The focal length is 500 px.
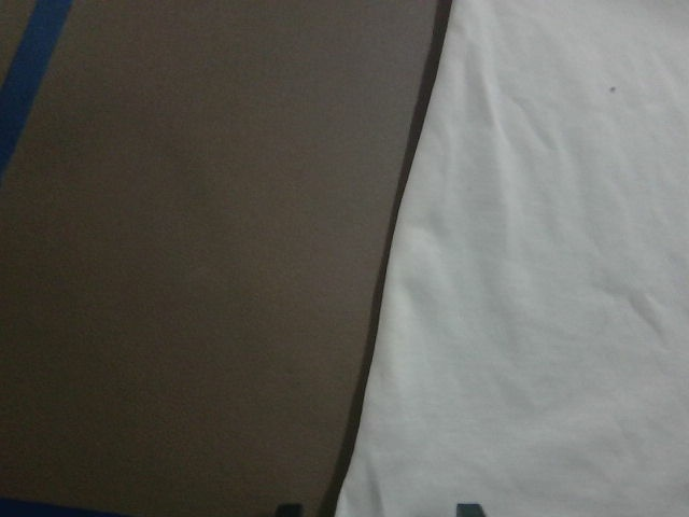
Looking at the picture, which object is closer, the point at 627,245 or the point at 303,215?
the point at 303,215

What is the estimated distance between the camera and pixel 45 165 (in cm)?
15.2

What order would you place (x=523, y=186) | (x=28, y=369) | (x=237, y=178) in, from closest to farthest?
(x=28, y=369), (x=237, y=178), (x=523, y=186)

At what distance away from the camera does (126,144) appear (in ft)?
0.520

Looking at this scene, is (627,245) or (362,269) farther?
(627,245)

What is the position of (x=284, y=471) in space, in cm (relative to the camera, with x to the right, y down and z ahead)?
(-1.8, 6.4, 15.2)

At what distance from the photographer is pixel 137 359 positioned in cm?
14.8

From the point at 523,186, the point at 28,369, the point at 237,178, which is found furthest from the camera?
the point at 523,186

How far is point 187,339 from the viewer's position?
152mm

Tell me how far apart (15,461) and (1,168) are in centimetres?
8.4

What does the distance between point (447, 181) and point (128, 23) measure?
0.398 feet

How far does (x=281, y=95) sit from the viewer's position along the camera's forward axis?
0.174 meters

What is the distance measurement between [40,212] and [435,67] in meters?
0.145

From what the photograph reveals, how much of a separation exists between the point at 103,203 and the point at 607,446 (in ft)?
0.622

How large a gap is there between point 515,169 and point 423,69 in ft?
0.169

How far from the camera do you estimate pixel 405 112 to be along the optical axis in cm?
18.5

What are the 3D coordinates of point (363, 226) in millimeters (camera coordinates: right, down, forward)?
(6, -12, 173)

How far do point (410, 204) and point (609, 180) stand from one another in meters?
0.087

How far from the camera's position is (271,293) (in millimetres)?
161

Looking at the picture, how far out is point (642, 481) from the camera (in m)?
0.180

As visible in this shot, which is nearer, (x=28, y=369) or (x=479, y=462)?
(x=28, y=369)

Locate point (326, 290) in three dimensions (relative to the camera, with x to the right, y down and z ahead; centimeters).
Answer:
(-0.6, 1.0, 16.6)

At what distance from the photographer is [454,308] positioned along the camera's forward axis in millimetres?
174
